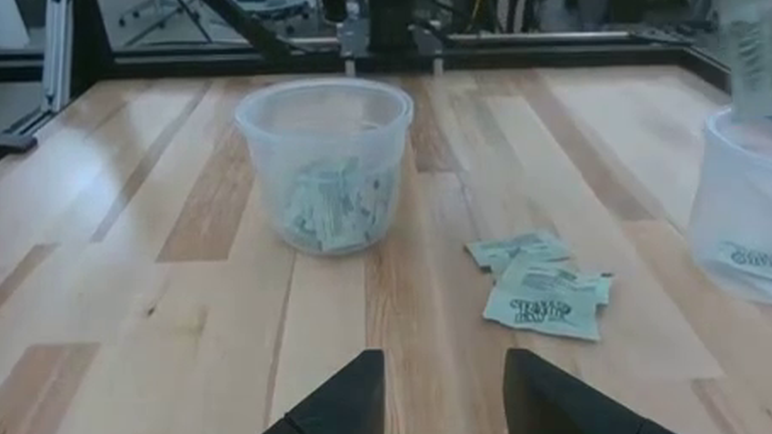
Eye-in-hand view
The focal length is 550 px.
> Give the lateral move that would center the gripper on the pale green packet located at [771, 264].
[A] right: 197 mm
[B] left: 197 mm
A
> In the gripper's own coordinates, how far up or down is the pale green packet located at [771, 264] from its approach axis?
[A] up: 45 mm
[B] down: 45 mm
B
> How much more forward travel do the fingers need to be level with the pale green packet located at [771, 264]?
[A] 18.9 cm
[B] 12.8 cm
A
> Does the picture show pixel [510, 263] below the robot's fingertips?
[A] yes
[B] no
B
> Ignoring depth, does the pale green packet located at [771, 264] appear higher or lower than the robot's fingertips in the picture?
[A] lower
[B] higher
B
